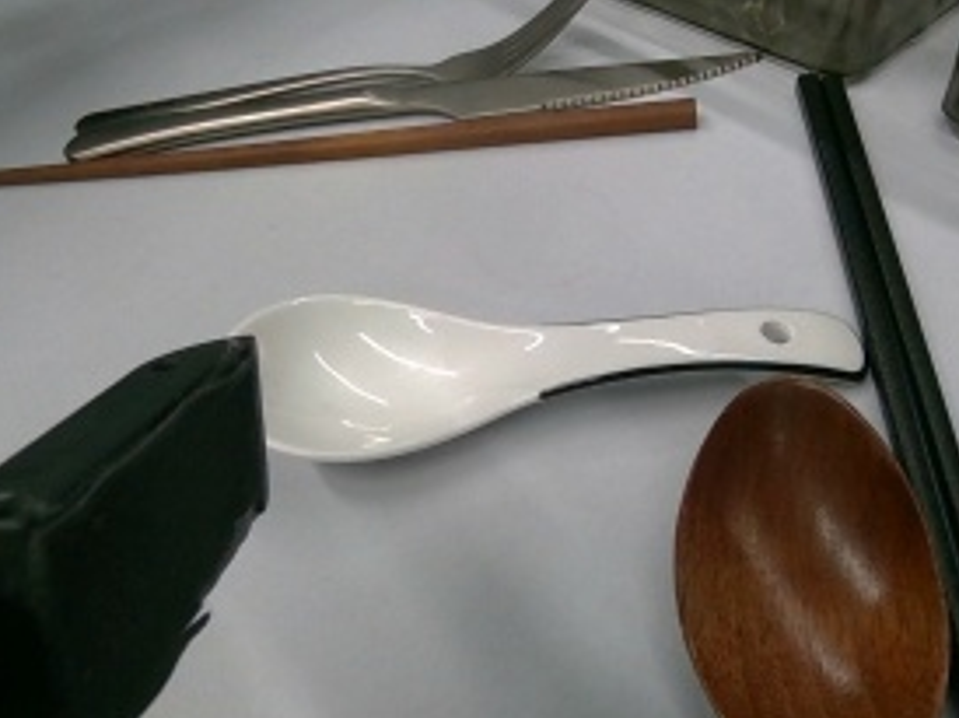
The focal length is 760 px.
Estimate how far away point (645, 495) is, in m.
0.147
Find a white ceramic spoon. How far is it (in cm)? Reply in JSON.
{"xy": [386, 376], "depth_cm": 16.0}
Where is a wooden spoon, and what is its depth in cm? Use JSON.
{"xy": [803, 562], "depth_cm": 12.7}
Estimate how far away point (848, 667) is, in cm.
11.7
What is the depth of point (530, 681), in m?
0.127
